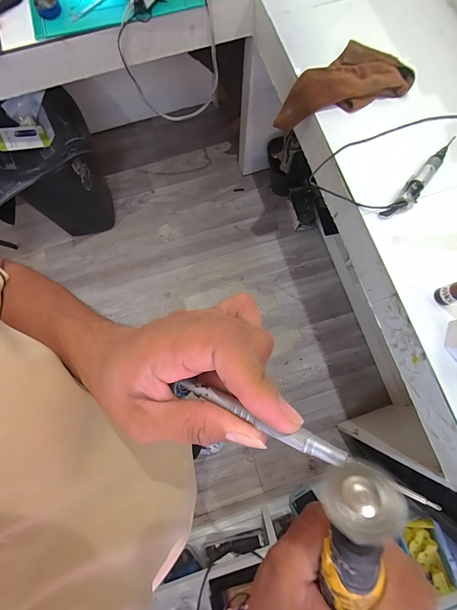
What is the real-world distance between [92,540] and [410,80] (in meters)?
0.951

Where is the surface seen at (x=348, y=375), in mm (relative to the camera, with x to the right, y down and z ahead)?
(547, 323, 1329)

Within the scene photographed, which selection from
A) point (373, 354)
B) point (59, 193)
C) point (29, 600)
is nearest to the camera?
point (29, 600)

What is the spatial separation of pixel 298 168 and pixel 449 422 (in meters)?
1.153

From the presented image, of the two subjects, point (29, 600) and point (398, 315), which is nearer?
point (29, 600)

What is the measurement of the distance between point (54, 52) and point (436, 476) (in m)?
1.343

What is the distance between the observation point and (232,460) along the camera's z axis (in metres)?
1.242

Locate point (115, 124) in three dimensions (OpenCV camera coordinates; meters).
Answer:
(-0.562, -0.902, 1.455)

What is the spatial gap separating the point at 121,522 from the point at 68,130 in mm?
1181

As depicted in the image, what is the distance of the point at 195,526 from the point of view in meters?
1.184

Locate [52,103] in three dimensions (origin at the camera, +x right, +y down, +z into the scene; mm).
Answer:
(-609, -697, 1008)

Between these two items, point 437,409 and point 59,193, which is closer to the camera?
point 437,409

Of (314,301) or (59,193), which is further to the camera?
(314,301)

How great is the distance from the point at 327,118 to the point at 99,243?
1141 millimetres

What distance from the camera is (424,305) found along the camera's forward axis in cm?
58.9

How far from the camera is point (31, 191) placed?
106.2cm

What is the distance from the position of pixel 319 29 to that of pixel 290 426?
1196mm

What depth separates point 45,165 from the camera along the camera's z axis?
0.969 metres

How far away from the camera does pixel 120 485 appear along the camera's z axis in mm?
219

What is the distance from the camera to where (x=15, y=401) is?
16.3cm

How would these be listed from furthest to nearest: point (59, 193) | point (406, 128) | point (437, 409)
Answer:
point (59, 193)
point (406, 128)
point (437, 409)

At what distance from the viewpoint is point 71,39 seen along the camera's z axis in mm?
715

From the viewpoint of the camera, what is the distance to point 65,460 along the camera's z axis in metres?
0.176
